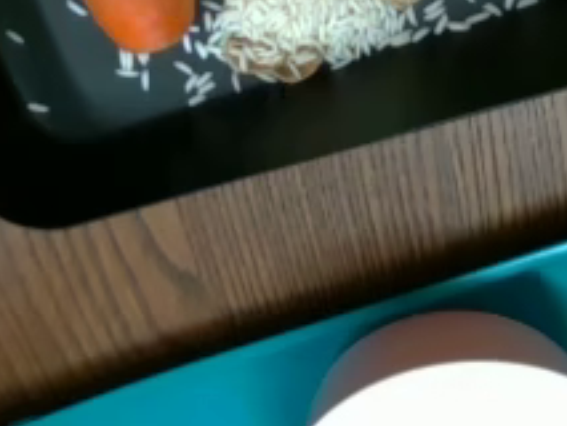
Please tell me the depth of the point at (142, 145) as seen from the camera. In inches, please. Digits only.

10.4

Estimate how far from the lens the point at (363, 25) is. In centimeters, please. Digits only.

24.7

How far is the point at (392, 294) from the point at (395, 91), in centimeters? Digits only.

8.3

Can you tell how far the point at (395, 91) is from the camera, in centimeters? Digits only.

24.3

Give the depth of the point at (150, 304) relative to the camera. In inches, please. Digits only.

11.9

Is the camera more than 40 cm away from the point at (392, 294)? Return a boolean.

false

